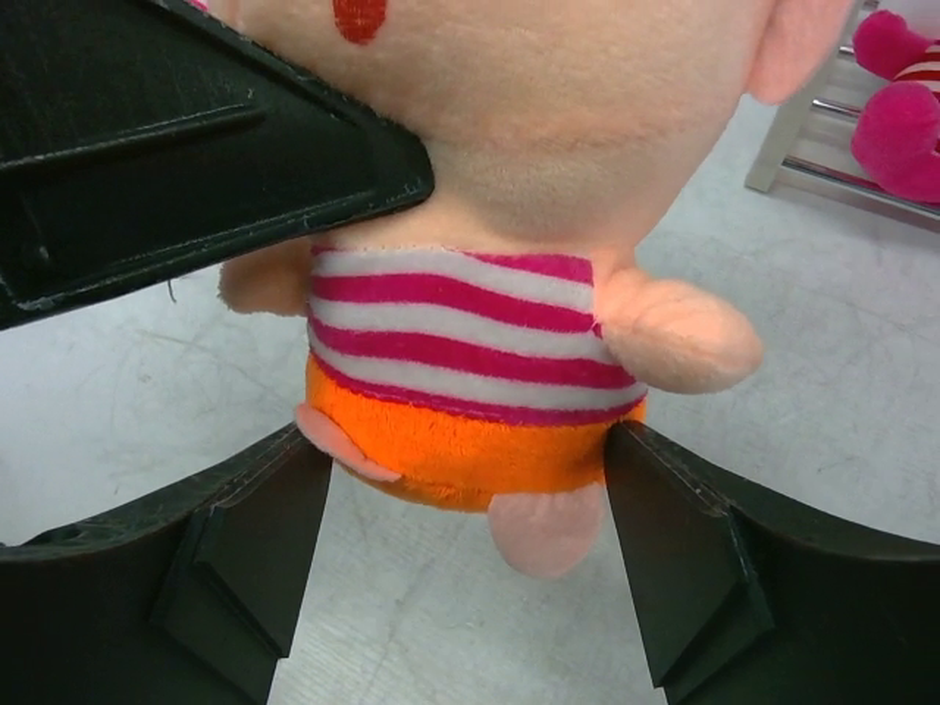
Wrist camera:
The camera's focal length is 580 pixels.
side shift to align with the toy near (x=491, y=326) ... right 0.3 in
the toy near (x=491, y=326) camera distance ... 4.6 in
